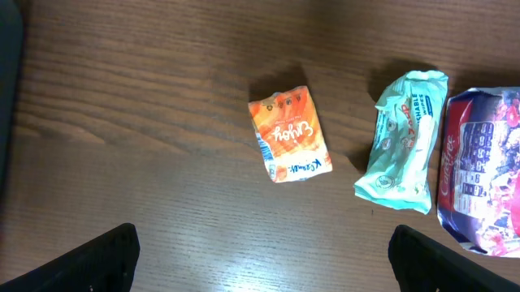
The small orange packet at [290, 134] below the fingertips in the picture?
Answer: No.
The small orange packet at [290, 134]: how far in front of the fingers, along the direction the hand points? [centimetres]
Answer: Something like 11.9 cm.
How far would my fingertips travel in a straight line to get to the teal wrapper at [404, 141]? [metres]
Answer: approx 0.164 m
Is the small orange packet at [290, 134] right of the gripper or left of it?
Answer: Going by the photo, right.
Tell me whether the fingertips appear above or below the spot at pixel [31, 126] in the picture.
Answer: The fingertips appear below the spot at pixel [31, 126] in the picture.
